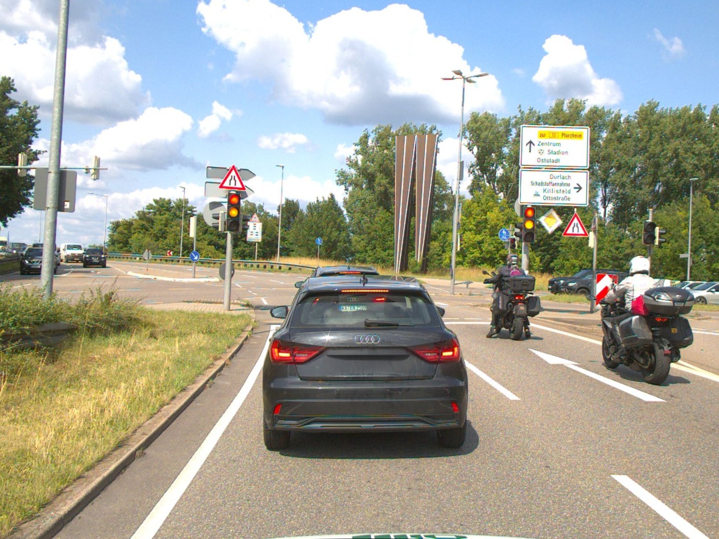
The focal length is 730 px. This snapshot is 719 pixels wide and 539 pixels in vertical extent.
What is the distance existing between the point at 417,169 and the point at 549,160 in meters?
41.1

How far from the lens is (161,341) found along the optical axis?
40.7 ft

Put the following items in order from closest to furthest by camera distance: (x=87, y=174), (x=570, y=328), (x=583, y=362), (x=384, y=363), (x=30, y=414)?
(x=384, y=363)
(x=30, y=414)
(x=583, y=362)
(x=570, y=328)
(x=87, y=174)

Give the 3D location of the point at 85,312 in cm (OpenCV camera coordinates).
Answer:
(-431, 65, 1148)

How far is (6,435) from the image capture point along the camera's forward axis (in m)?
5.62

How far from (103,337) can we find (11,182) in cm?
3884

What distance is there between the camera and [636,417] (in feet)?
24.7

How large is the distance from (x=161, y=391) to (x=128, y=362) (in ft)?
7.03

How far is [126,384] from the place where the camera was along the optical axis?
8186 millimetres

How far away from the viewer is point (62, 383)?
25.6 ft

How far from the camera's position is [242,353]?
41.3ft

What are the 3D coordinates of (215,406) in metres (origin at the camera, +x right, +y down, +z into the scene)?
(-1.56, 1.42, 7.91)

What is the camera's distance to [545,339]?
14960 millimetres

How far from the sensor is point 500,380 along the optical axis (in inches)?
380

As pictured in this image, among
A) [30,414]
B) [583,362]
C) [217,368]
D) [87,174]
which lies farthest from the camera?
[87,174]

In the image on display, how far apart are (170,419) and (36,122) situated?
177 ft

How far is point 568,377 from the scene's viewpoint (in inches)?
403

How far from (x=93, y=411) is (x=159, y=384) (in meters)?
1.45

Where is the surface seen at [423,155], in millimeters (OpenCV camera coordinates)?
(5673, -9658, 64155)

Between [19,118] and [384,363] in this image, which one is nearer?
[384,363]

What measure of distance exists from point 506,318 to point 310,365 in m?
10.0

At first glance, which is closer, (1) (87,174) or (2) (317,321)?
(2) (317,321)

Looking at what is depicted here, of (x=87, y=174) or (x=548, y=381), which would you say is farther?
(x=87, y=174)
